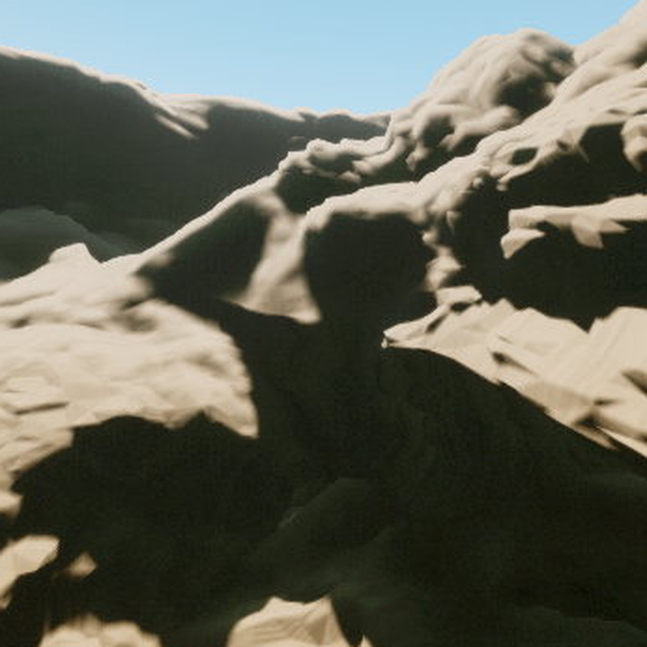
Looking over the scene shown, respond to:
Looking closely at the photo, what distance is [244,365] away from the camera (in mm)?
23846

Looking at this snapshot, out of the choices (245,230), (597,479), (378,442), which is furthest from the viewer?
(245,230)

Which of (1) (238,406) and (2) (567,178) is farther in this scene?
(1) (238,406)

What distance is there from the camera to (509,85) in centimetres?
2719

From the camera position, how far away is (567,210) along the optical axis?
52.5 ft

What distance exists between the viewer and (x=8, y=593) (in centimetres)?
1564

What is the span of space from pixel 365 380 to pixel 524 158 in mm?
9732

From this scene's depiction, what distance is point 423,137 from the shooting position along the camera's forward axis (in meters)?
28.8

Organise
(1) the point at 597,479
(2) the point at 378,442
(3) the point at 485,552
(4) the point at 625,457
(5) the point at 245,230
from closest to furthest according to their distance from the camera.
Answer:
(4) the point at 625,457, (1) the point at 597,479, (3) the point at 485,552, (2) the point at 378,442, (5) the point at 245,230

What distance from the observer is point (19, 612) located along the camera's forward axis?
1583 cm

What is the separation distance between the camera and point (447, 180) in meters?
22.0

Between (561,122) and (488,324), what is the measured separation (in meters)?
6.98

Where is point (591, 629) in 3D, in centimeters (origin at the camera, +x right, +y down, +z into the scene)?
(807, 909, 1755)

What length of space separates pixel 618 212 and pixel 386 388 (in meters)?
10.1

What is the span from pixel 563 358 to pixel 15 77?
4221 centimetres

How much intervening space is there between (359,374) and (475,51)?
20.6m

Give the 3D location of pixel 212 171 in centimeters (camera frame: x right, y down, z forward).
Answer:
(-927, -1318, 5182)

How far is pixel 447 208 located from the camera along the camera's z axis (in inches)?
832

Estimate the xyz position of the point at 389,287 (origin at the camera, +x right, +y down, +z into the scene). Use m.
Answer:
(2.71, -1.50, 23.48)

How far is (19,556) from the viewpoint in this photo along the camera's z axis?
16.4 meters

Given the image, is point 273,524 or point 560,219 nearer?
point 560,219

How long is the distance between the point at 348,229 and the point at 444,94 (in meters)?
10.4

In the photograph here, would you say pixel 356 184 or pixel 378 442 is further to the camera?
pixel 356 184
